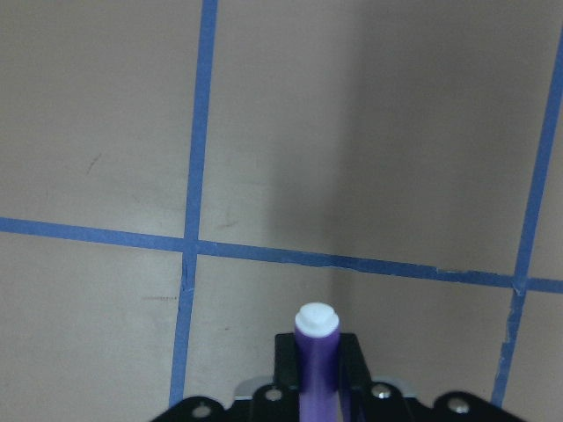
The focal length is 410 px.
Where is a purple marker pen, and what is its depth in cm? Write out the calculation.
Position in the image: (318, 330)
Endpoints: (299, 362), (337, 362)
Apparent size = 337 - 299 = 38 px
Real size: about 1.3 cm
Distance = focal length * real size / apparent size = 410 * 1.3 / 38 = 14.0 cm
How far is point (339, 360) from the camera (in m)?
0.14
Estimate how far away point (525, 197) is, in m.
0.29
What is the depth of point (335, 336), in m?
0.14
